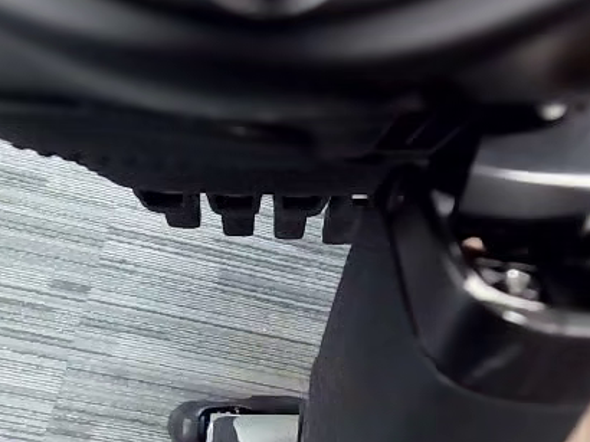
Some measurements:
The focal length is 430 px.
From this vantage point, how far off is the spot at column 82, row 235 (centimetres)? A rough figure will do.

It's about 53 cm away.

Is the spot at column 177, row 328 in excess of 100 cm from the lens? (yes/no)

no

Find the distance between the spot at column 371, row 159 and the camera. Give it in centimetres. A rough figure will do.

Roughly 6 cm.

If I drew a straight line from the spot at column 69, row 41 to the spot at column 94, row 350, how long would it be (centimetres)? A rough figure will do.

Straight line: 53 cm.

